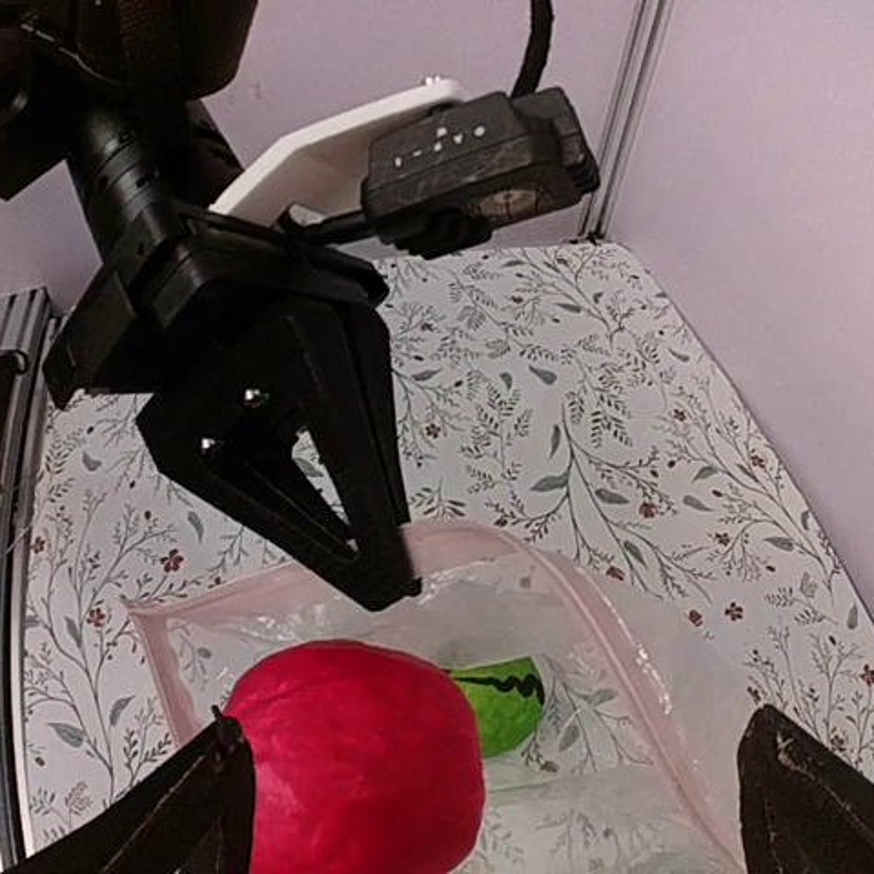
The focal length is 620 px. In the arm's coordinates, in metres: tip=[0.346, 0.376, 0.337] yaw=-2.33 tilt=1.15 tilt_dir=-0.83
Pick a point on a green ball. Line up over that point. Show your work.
Green ball: at (507, 692)
Going straight down, the gripper lands at: (469, 782)
Error right in the picture ~ 0.052 m
Error up in the picture ~ 0.095 m
Picture right, in the arm's axes = (cos(yaw), sin(yaw)) = (cos(-2.33), sin(-2.33)) = (-0.688, -0.725)
Picture up, in the arm's axes = (-sin(yaw), cos(yaw)) = (0.725, -0.688)
Move = error right * picture right + error up * picture up = 0.052 * (-0.688, -0.725) + 0.095 * (0.725, -0.688) = (0.033, -0.103) m
Target = tip + move = (0.346, 0.376) + (0.033, -0.103) = (0.379, 0.273) m
Length of the move = sqrt(0.033**2 + (-0.103)**2) = 0.108 m
Already lined up (within 0.02 m)? 0.108 >= 0.02, so no
